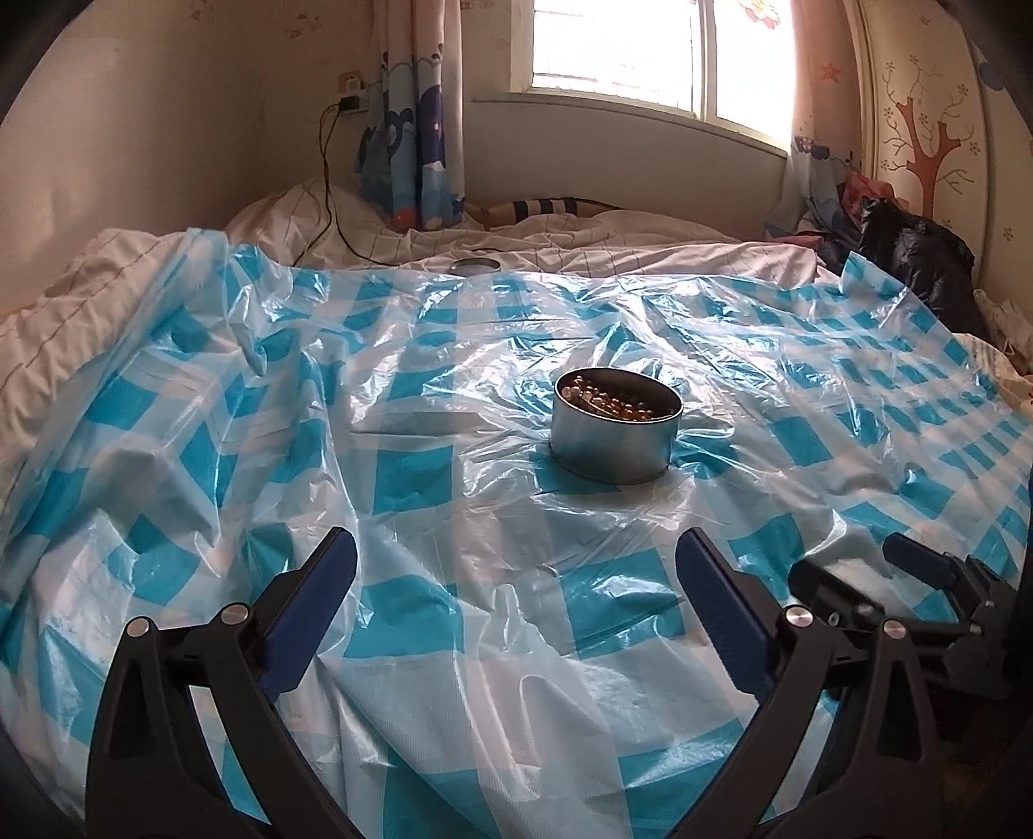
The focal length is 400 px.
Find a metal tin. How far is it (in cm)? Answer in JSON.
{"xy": [604, 450], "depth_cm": 26.2}
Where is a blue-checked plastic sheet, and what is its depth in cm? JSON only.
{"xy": [518, 671], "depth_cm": 14.4}
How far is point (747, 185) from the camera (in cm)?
102.5
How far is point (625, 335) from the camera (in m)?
0.47
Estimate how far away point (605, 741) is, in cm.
11.6
